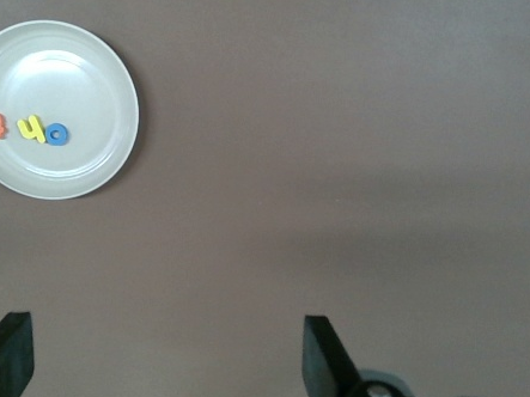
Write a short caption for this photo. Small colorful pieces rest on a round plate at the edge of a plain surface.
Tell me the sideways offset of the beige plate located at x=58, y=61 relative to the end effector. About 14.9 cm to the left.
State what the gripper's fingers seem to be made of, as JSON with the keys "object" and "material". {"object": "gripper fingers", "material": "black plastic or rubber"}
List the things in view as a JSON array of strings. ["white plate", "yellow number 4 piece", "blue ring-shaped piece", "partly visible orange-red piece", "black gripper fingers", "grey-brown surface"]
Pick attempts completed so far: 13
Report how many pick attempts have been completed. 13 pick attempts
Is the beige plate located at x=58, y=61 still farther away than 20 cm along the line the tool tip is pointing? yep
